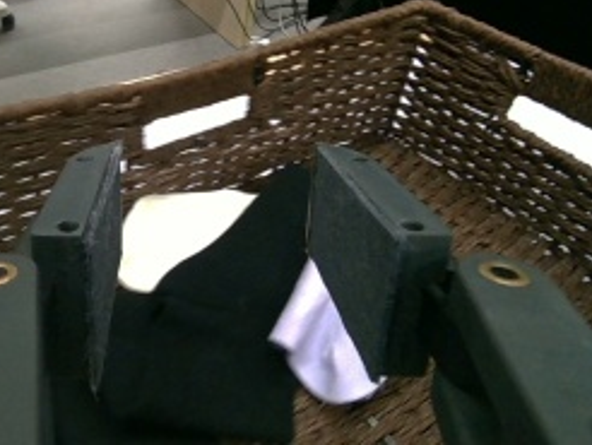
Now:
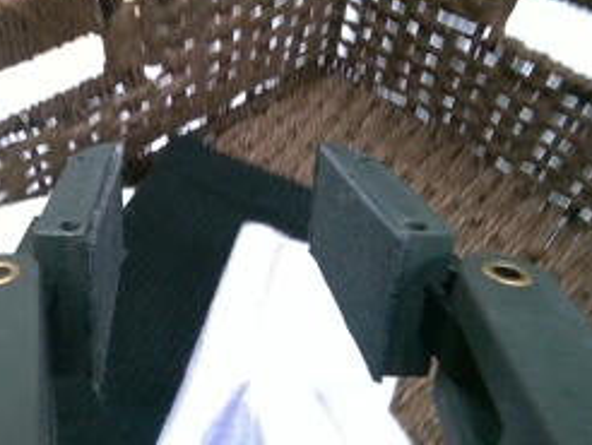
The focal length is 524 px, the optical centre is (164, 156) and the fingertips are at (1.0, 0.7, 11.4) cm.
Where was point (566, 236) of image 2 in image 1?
[549, 261]
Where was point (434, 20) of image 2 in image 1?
[461, 109]
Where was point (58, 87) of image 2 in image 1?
[219, 123]
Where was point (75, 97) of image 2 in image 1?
[228, 131]
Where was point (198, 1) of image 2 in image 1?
[307, 81]
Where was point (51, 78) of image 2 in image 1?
[217, 117]
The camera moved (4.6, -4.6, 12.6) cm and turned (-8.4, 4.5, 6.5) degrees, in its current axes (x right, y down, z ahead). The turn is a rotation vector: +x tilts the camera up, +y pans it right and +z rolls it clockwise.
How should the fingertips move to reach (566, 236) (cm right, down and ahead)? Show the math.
In image 1: (549, 261)
Lens distortion: small
Without the rotation = (549, 261) rotated by (8.4, -4.5, -6.5) degrees = (489, 141)
Parallax in y = 141 − 236 = -95 px
Pixels from centre = 141 − 156 = -15 px
Depth = (focal length × move down − pixels from centre × move ahead) / parallax = (524 × (-4.6) − (-15) × 12.6) / (-95) = (-2410.4 − (-189)) / (-95) = -2221.4 / (-95) = 23.4 cm
Right of the camera ≈ 18.2 cm
Down from the camera ≈ 3.6 cm
From the fingertips = (right, down, depth) − fingertips = (18.2, 3.6, 23.4) − (1.0, 0.7, 11.4) = (17.2, 2.9, 12.0) cm
Would closing now pinch that exact spot? no
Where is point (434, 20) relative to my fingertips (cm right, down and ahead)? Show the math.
In image 1: (461, 109)
Lens distortion: small, but the point shifts too little to triangulate reliably
Depth by eye ≈ 24.1 cm
Right of the camera = (x − centre x) × depth / focal length = (434 − 164) × 24.1 / 524 = 12.4 cm
Down from the camera = (y − centre y) × depth / focal length = (20 − 156) × 24.1 / 524 = -6.3 cm
From the fingertips = (right, down, depth) − fingertips = (12.4, -6.3, 24.1) − (1.0, 0.7, 11.4) = (11.4, -7.0, 12.7) cm
Would closing now pinch that exact spot? no
